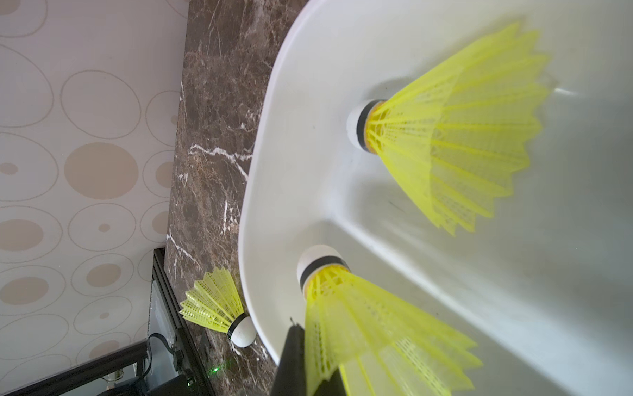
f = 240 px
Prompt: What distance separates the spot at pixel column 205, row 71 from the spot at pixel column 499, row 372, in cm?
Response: Around 40.2 cm, point to point.

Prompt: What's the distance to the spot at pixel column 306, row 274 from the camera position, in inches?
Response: I'd estimate 4.4 in.

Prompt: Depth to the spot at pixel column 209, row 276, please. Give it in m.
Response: That's 0.253 m.

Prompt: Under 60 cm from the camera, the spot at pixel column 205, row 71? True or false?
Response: true

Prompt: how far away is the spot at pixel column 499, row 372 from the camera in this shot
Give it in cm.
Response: Its depth is about 11.0 cm.

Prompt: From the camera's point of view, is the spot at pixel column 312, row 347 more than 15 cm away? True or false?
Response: false

